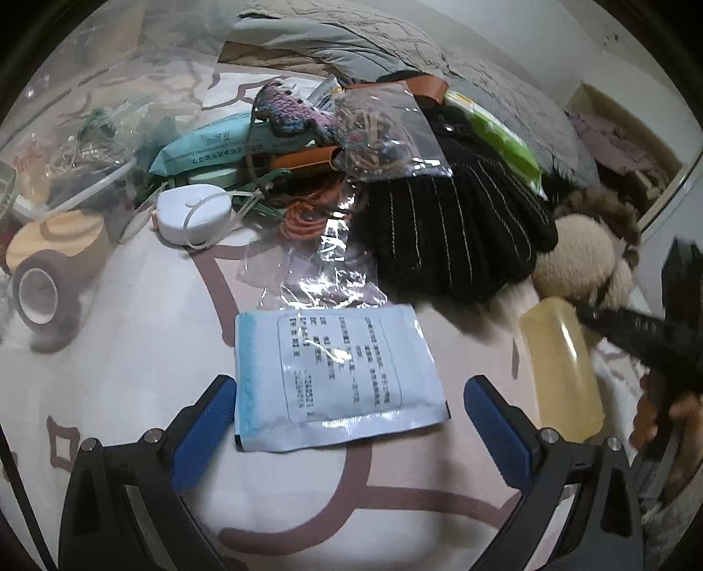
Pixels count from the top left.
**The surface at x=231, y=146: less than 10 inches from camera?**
Yes

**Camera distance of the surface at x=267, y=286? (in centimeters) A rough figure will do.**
The camera is 14 centimeters from the surface at x=267, y=286.

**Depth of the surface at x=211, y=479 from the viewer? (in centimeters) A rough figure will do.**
Roughly 8 centimeters from the viewpoint.

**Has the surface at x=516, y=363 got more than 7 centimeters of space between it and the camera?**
Yes

